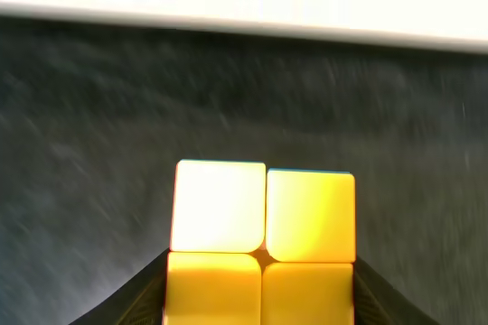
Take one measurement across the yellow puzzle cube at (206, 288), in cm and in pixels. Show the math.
Physical span ≈ 2.6 cm
Edges: (166, 288), (260, 288)
Span in pixels = 260 - 166 = 94 px
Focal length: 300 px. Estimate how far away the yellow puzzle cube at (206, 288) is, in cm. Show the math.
Depth = focal length × physical span / span in pixels = 300 × 2.6 / 94 = 8.3 cm
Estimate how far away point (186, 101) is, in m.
0.233
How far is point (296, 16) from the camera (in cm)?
25.8
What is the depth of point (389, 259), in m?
0.211
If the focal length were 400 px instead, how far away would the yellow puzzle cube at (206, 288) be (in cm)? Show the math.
Depth = focal length × physical span / span in pixels = 400 × 2.6 / 94 = 11.1 cm
